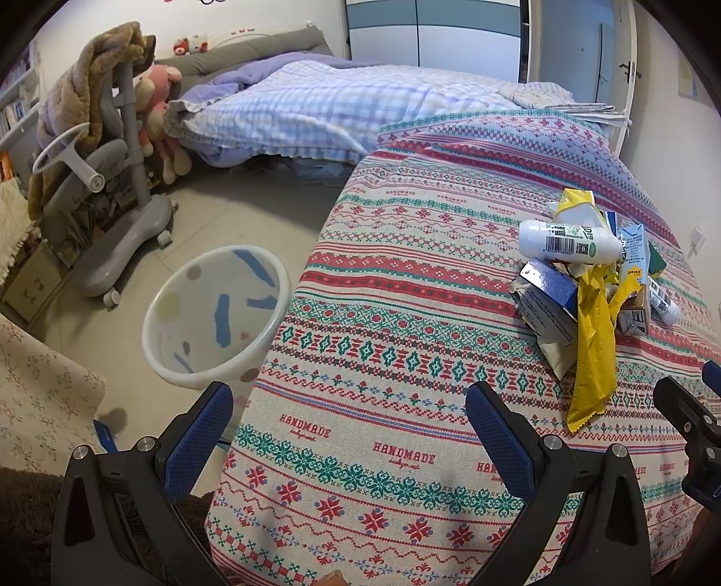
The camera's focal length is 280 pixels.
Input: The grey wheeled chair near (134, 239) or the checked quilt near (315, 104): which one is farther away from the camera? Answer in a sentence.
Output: Depth comparison of the grey wheeled chair near (134, 239) and the checked quilt near (315, 104): the farther is the grey wheeled chair.
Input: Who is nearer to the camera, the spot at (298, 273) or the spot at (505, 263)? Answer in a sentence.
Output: Of the spot at (298, 273) and the spot at (505, 263), the camera is closer to the spot at (505, 263).
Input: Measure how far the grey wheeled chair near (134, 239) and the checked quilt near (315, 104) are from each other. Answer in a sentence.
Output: The distance from the grey wheeled chair near (134, 239) to the checked quilt near (315, 104) is 0.85m.
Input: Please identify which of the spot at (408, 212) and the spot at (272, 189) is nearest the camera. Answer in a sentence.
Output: Comparing how far the spot at (408, 212) and the spot at (272, 189) are from the camera, the nearer is the spot at (408, 212).
